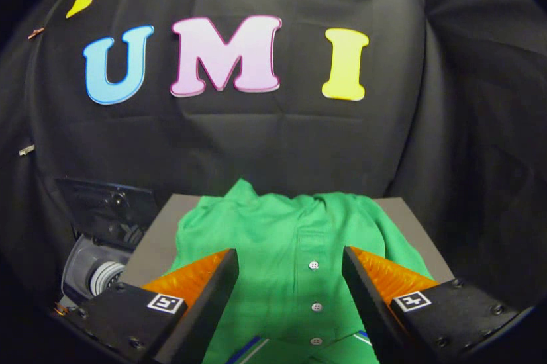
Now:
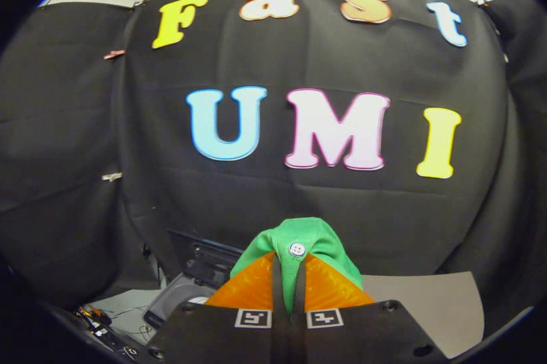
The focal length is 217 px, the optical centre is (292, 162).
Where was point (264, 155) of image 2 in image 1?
[152, 91]
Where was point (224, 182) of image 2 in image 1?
[117, 129]
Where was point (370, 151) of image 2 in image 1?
[263, 70]
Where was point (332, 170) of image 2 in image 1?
[222, 94]
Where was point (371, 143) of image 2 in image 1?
[263, 63]
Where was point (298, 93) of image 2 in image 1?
[184, 23]
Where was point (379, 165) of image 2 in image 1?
[274, 85]
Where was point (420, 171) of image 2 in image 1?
[326, 92]
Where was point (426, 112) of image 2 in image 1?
[328, 32]
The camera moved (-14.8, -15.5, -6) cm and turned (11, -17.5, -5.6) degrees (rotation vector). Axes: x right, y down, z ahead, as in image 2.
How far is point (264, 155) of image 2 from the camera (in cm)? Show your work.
Match in image 1: (152, 91)
Lens distortion: too large to triangulate
Depth ≈ 79.7 cm
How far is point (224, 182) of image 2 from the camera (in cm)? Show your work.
Match in image 1: (117, 129)
Lens distortion: too large to triangulate
Depth ≈ 84.8 cm
